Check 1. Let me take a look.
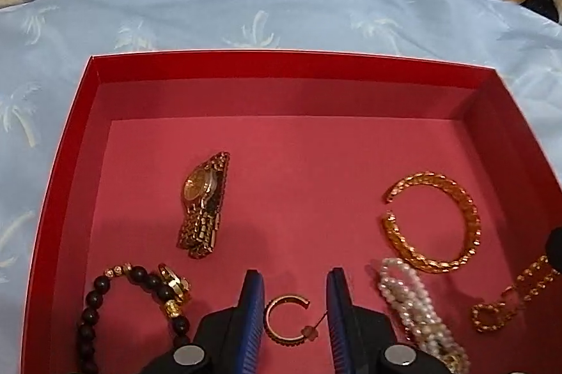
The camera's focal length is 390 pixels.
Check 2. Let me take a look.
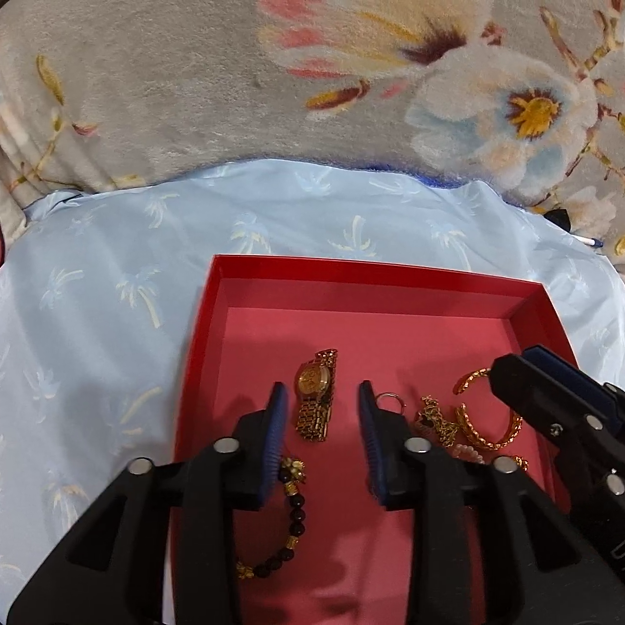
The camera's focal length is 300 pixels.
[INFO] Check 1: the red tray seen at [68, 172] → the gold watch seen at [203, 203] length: 2.6 inches
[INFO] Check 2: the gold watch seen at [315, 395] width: 0.8 inches
